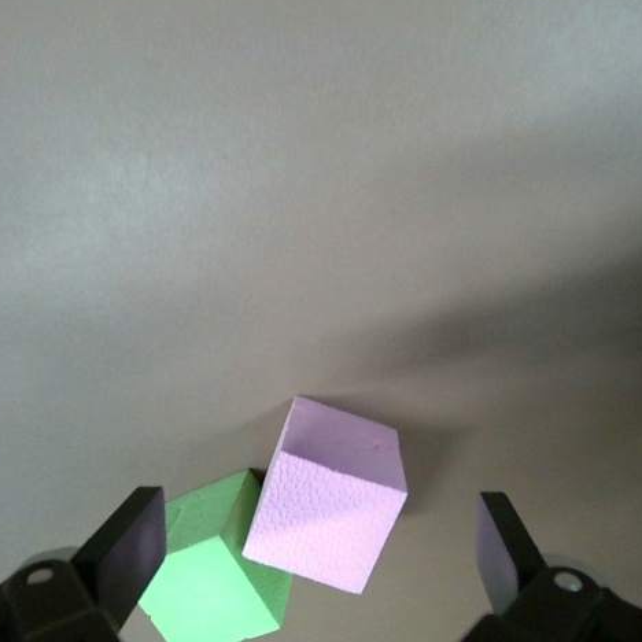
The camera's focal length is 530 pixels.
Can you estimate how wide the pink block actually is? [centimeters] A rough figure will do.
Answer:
Somewhere near 6 centimeters.
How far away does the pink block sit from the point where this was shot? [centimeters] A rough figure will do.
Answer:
Somewhere near 23 centimeters.
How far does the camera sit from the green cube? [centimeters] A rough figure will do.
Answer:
Roughly 25 centimeters.
